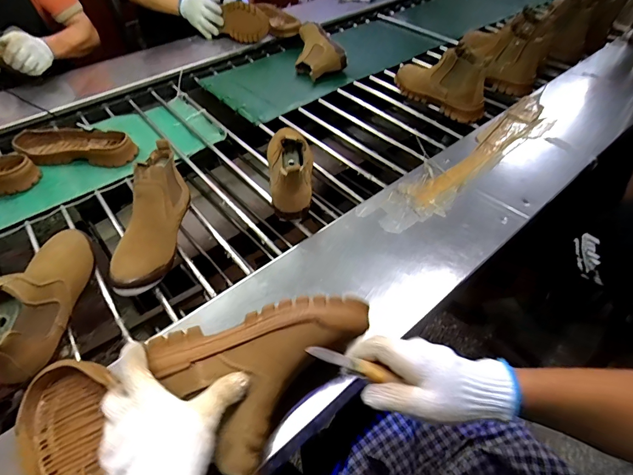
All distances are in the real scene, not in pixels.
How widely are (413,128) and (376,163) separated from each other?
0.612ft

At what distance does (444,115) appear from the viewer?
3.169 ft

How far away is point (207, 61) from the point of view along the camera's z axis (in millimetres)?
1190

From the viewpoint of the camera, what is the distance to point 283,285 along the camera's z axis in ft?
1.918

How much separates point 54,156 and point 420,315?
2.956 feet

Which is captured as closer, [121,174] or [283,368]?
[283,368]

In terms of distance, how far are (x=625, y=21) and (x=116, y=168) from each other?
5.721 feet

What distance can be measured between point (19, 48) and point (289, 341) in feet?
3.895

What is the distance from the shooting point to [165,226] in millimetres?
652

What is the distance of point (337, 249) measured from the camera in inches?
24.59

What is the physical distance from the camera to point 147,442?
1.064 feet

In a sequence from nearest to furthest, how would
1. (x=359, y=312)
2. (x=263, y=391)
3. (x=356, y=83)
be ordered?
(x=263, y=391), (x=359, y=312), (x=356, y=83)

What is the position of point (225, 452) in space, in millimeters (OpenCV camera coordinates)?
(-93, 219, 370)

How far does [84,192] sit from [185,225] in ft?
1.194

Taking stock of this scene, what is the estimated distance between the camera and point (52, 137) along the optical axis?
91.1 centimetres

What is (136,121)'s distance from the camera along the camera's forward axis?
101.0cm

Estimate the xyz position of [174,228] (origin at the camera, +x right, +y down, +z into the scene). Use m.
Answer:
(-0.260, -0.016, 0.665)

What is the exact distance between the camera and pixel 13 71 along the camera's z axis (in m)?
1.082

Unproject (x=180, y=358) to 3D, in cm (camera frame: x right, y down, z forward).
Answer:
(-15.3, 13.7, 41.0)

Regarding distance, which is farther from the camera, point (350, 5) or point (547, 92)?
point (350, 5)

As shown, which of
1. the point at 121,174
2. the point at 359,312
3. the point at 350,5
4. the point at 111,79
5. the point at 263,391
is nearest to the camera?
the point at 263,391

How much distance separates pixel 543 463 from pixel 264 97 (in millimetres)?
1039
